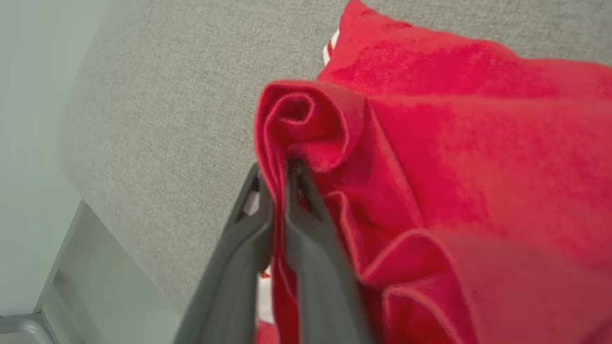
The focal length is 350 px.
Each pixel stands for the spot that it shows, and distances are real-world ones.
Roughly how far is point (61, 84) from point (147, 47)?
272mm

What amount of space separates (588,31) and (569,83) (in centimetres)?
3.0

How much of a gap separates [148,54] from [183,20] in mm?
50

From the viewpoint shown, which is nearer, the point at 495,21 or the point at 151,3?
the point at 495,21

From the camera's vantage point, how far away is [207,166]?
236 millimetres

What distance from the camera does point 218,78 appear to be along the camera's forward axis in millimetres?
245

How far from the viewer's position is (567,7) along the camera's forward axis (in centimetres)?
14.5

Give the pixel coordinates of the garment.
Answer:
(450, 170)

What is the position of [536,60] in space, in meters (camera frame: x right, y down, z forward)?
(0.091, -0.044, 0.143)

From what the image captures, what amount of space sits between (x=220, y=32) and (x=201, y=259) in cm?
16.7

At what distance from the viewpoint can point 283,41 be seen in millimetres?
219

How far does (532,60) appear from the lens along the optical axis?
0.471 ft

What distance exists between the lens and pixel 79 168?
345 millimetres

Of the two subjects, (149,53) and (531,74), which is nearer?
(531,74)

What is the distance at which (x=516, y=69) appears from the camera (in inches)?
5.53

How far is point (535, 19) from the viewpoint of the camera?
0.491 ft

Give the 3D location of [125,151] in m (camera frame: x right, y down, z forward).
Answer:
(-0.161, -0.018, 0.297)

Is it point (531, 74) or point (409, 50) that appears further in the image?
point (409, 50)
